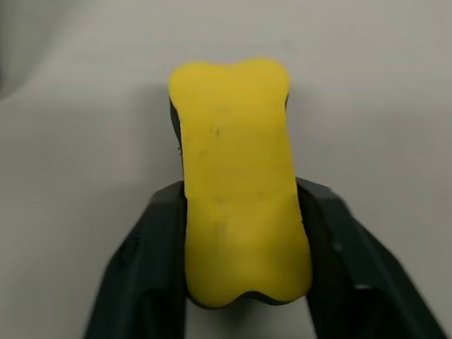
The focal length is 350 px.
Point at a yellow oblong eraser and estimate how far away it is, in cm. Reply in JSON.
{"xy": [246, 240], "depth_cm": 7.9}
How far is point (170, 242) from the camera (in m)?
0.068
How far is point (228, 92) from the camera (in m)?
0.095
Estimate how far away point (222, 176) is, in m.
0.086
